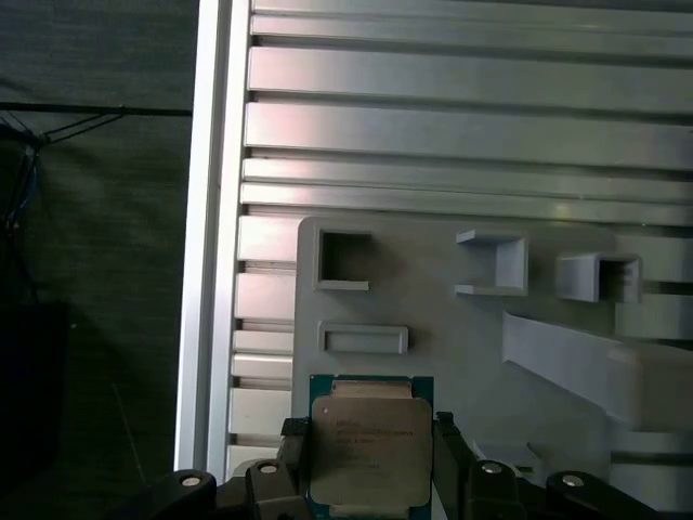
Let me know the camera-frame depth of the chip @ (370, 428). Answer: 151 mm.
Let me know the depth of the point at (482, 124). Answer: 300 mm.
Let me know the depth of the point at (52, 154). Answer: 1158 mm.
